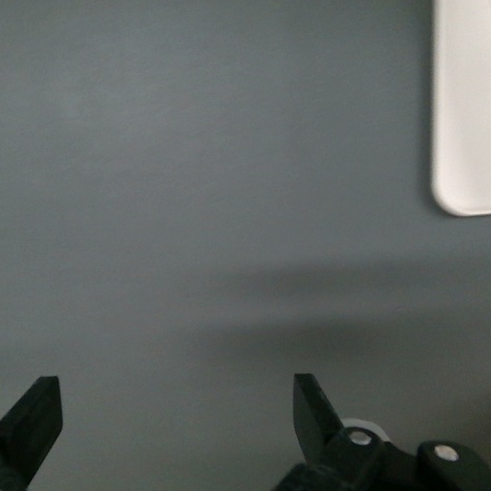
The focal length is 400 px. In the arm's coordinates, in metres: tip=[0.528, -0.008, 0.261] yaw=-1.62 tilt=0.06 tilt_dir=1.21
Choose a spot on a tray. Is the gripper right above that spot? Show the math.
Tray: at (478, 133)
Spot straight below the gripper: (203, 264)
Gap right in the picture ≈ 0.264 m
Gap up in the picture ≈ 0.127 m
Picture right, in the arm's axes = (cos(yaw), sin(yaw)) = (cos(-1.62), sin(-1.62)) = (-0.049, -0.999)
Picture up, in the arm's axes = (-sin(yaw), cos(yaw)) = (0.999, -0.049)
Move = gap right × picture right + gap up × picture up = 0.264 × (-0.049, -0.999) + 0.127 × (0.999, -0.049) = (0.114, -0.270) m
Target = tip + move = (0.528, -0.008) + (0.114, -0.270) = (0.642, -0.278) m
Distance to move = √(0.114² + (-0.270)²) = 0.293 m
Lined up (within 0.02 m)? 0.293 ≥ 0.02, so no
